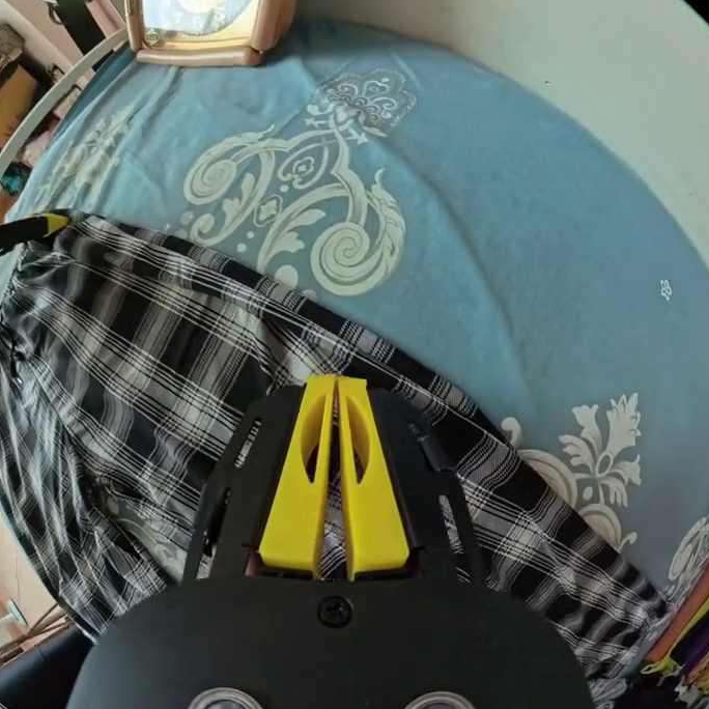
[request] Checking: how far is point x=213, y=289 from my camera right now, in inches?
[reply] Approx. 8 inches.
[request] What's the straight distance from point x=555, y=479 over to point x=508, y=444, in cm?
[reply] Approx. 6 centimetres.
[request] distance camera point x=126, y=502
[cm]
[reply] Approx. 19 centimetres.
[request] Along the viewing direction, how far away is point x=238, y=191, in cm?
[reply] Approx. 22 centimetres.
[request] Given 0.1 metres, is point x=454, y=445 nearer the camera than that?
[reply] No.
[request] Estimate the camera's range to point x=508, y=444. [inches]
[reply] Approx. 7 inches.
